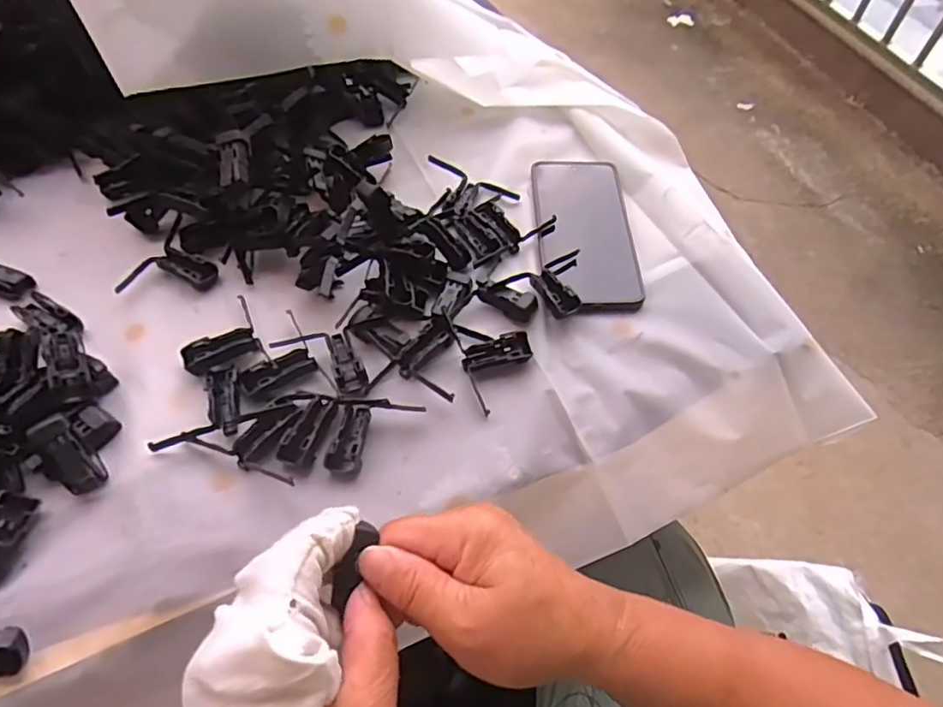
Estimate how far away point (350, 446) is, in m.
0.379
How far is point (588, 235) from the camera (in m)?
0.507
